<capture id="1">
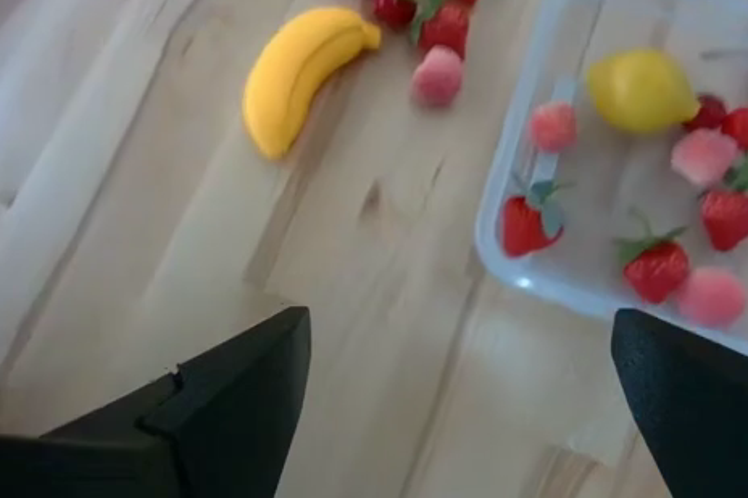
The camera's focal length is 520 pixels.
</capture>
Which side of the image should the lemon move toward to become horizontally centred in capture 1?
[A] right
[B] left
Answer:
B
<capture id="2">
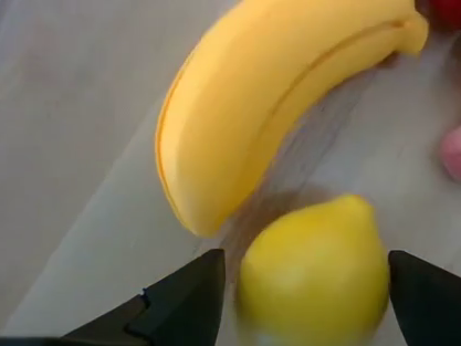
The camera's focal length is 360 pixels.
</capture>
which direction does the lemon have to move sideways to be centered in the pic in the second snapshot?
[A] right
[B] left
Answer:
B
